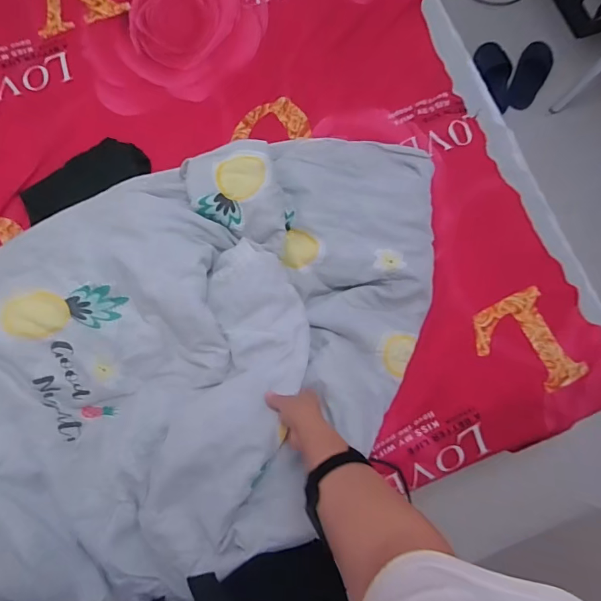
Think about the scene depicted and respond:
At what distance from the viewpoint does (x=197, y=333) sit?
0.65 metres

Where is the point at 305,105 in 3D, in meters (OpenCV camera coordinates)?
(0.008, -0.395, 0.845)

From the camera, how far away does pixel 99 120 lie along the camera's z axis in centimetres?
79.9

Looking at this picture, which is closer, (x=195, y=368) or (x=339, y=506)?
(x=339, y=506)

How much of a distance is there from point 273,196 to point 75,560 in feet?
2.07

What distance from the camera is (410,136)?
84.4cm

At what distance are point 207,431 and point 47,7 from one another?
921 mm

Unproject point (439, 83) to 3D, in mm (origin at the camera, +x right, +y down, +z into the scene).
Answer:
(285, -448, 883)

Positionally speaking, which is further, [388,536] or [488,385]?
[488,385]

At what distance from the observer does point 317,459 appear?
0.46 m

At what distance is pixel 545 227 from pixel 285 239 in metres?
0.52

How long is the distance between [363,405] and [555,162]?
133.9 centimetres

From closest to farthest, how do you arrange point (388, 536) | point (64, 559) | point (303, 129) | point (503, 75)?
1. point (388, 536)
2. point (64, 559)
3. point (303, 129)
4. point (503, 75)

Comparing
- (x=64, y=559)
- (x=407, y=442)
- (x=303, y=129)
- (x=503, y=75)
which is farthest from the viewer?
(x=503, y=75)

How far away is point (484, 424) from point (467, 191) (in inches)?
17.21

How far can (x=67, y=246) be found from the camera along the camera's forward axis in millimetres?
622

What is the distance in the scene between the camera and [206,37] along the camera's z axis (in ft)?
2.77

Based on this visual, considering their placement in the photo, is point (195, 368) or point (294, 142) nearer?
point (195, 368)

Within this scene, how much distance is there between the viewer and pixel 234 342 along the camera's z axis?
0.65 meters

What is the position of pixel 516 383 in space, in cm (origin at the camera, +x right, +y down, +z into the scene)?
(37.7, 14.8, 75.7)

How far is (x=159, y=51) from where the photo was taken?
0.82 metres

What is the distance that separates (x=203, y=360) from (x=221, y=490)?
19.5cm

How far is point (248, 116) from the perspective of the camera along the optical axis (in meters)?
0.82
